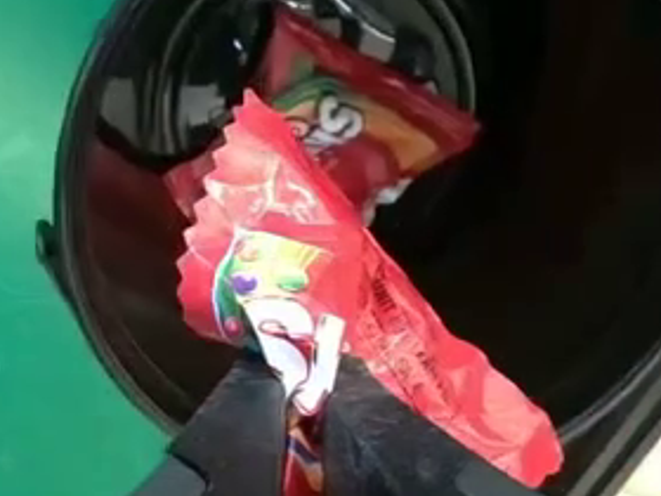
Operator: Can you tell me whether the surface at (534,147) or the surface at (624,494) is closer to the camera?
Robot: the surface at (534,147)
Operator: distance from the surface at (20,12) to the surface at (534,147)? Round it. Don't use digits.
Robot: seventeen centimetres
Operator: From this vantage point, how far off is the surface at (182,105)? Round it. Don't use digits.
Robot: twenty-six centimetres
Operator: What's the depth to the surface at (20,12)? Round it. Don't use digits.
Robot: twenty-four centimetres
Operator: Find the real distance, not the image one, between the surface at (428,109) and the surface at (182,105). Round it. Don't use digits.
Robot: eight centimetres
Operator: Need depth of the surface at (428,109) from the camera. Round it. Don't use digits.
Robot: twenty-five centimetres
